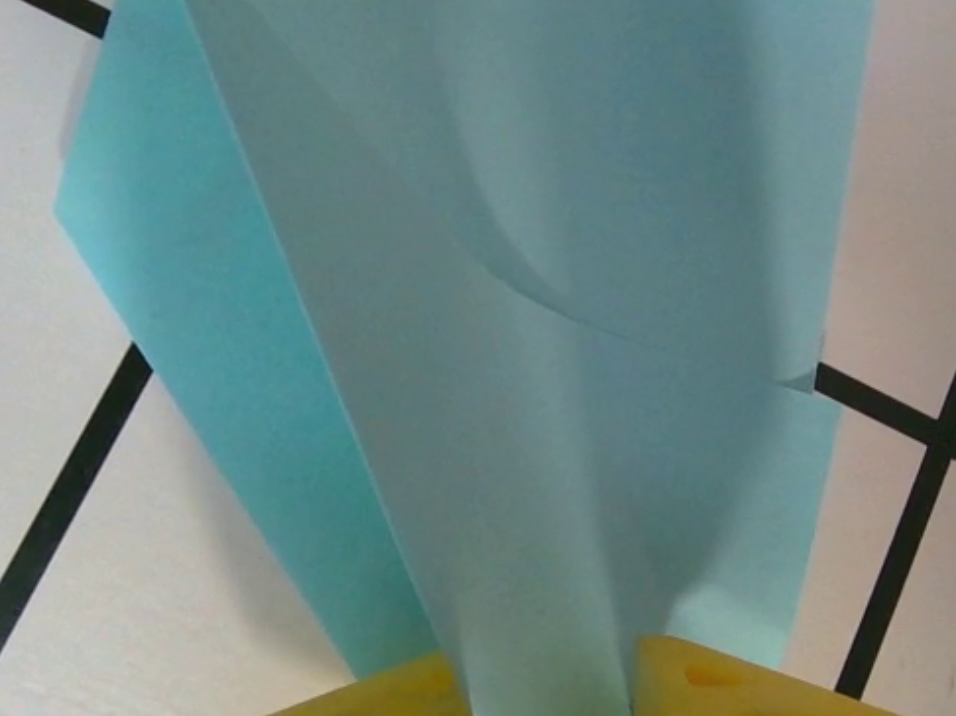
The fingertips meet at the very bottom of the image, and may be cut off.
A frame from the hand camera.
**Is the paper plane at (510, 309) less than 2.8 in away from the gripper tips or not? (Y/N)**
Y

